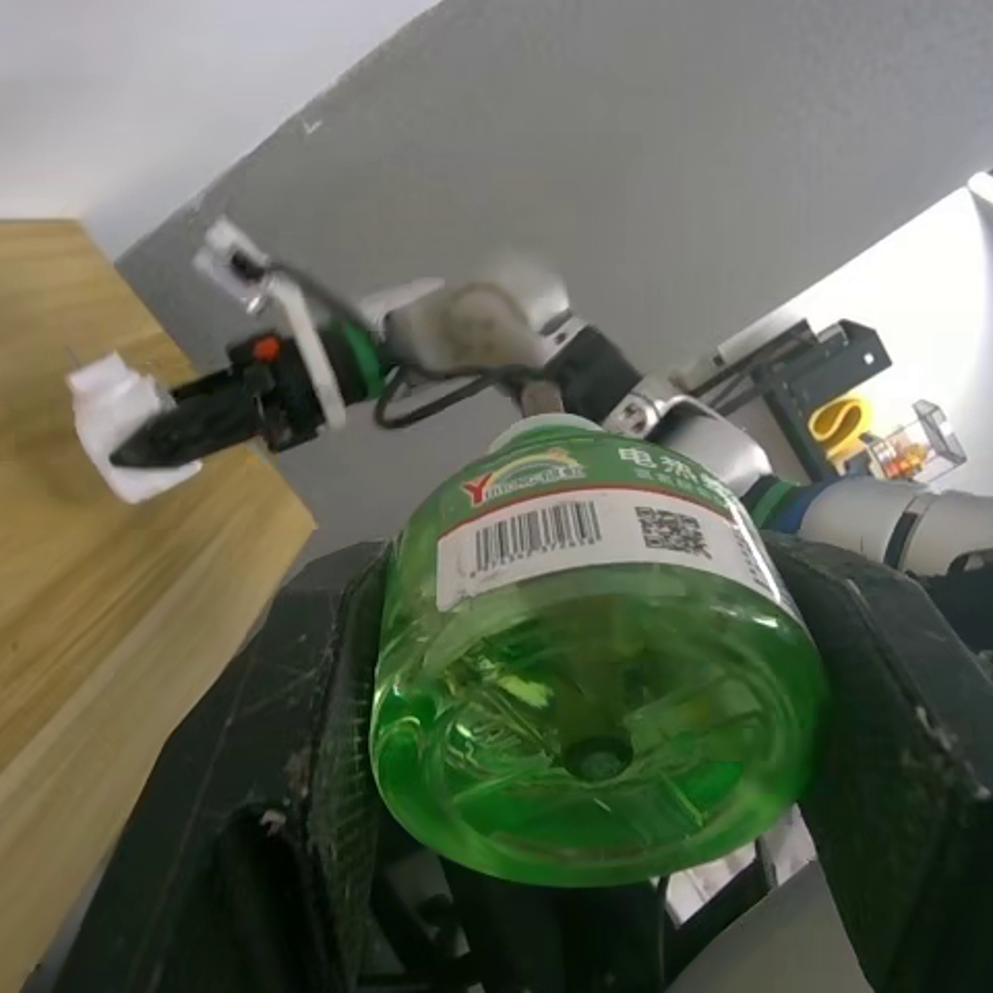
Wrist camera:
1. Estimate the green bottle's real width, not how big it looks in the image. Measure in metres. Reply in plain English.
Something like 0.039 m.
